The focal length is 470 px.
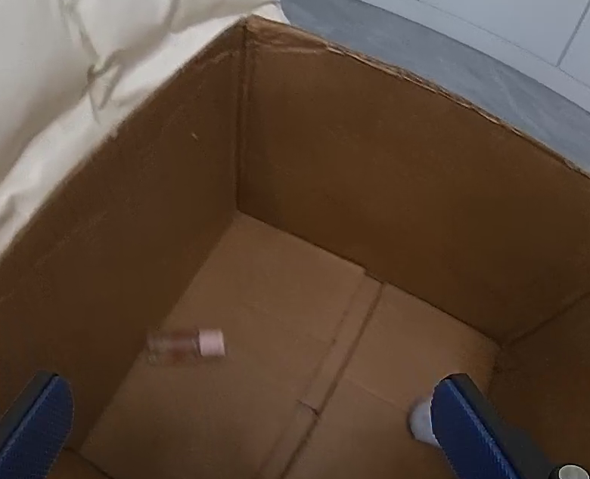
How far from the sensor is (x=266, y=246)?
42.7cm

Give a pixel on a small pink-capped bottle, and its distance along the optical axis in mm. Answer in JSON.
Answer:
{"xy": [187, 344], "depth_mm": 365}

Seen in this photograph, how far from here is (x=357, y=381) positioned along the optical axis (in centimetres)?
37.5

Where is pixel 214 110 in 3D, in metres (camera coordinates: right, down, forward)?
(-0.051, -0.084, 0.290)

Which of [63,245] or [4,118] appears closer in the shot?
[63,245]

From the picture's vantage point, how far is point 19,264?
0.589ft

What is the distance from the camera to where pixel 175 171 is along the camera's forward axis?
285 mm

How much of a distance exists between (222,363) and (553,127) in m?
1.20

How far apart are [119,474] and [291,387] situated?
15.7cm

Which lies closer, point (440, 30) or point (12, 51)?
point (12, 51)

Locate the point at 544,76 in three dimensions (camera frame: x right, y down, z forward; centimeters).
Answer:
(78.3, -50.2, 123.7)

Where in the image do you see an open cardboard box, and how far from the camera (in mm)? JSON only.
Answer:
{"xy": [405, 161], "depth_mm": 297}

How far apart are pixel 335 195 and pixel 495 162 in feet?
0.44

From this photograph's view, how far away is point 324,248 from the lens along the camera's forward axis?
0.43 meters

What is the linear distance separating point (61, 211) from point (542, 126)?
4.223 ft

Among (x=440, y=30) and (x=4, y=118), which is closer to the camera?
(x=4, y=118)

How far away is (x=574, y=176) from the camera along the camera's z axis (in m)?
0.24

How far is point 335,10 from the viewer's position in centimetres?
136.1

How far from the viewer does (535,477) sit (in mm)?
69
